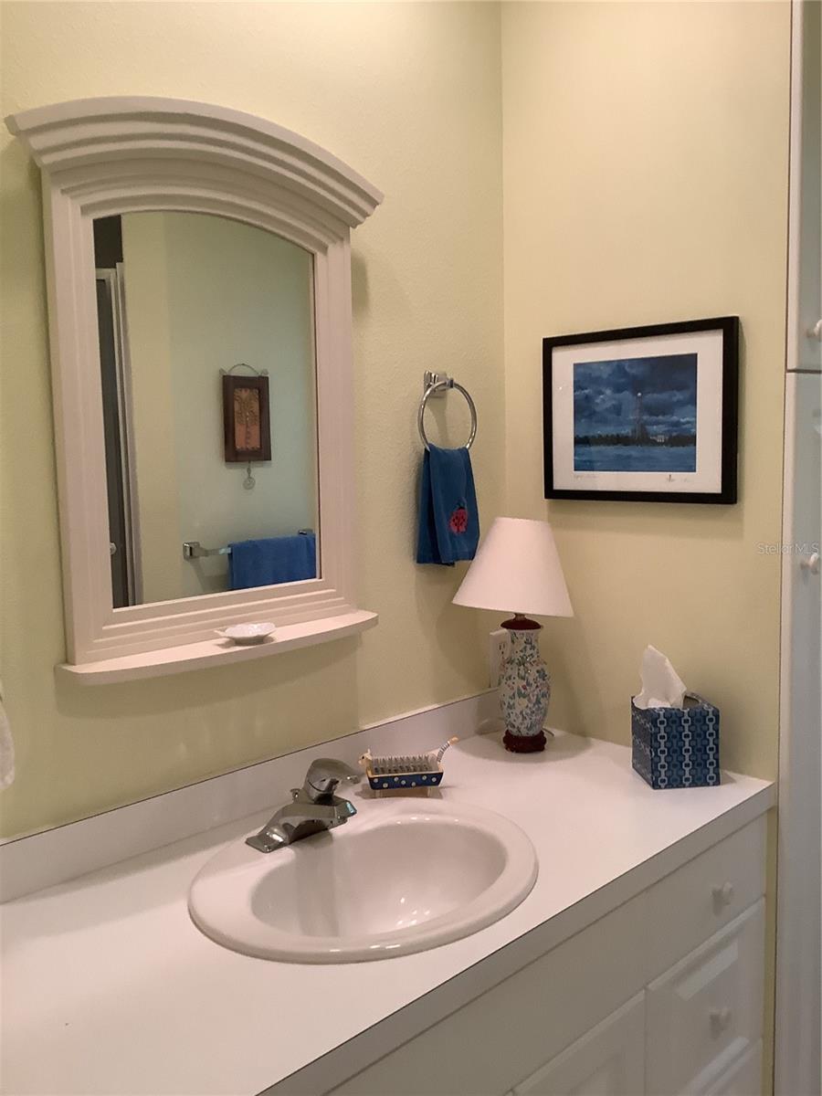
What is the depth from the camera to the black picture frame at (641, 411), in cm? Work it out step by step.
Edge pixels: (542, 410), (740, 410)
Physical span parallel to the image plane ≈ 35.2 cm
Span in pixels = 740 − 542 = 198 px
Focal length ≈ 980 px
Distance = focal length × physical span ÷ span in pixels = 980 × 35.2 ÷ 198 = 174.2 cm
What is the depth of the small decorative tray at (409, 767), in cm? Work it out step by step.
Edge pixels: (360, 759), (456, 743)
Physical span parallel to the image plane ≈ 16.2 cm
Span in pixels = √((456 − 360)² + (759 − 743)²) = 97 px
Distance = focal length × physical span ÷ span in pixels = 980 × 16.2 ÷ 97 = 163.7 cm
